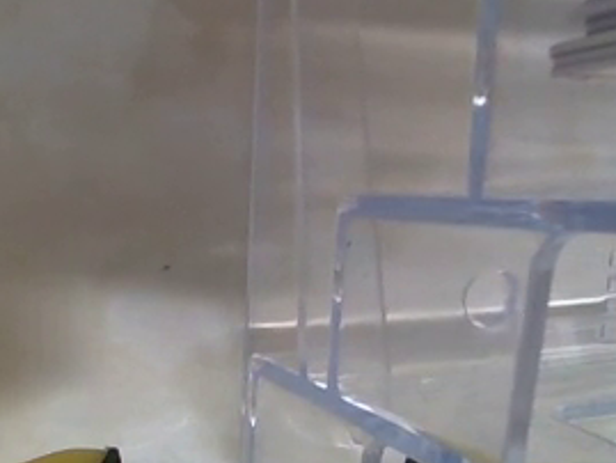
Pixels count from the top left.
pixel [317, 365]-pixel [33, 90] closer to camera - Pixel [33, 90].
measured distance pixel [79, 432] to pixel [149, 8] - 52 millimetres.
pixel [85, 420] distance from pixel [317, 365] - 31 millimetres.
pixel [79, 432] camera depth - 110 millimetres.
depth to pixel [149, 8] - 102 millimetres.
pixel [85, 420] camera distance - 110 millimetres.
